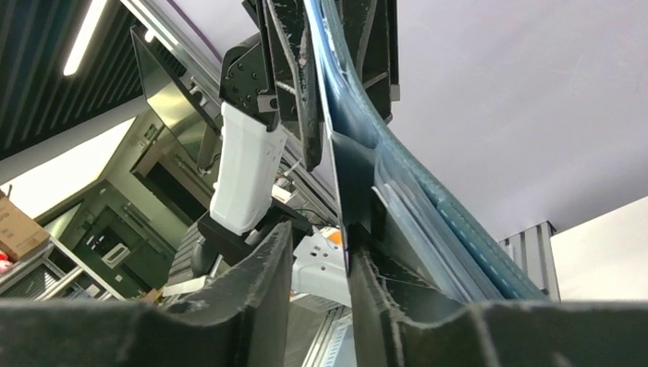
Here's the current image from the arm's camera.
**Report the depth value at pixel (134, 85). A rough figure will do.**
442 cm

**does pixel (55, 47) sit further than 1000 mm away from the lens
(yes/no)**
yes

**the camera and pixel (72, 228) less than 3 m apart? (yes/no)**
no

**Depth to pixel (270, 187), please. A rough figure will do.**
44 cm

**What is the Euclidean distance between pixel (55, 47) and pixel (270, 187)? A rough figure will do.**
355 cm

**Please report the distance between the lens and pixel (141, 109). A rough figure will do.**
464 cm

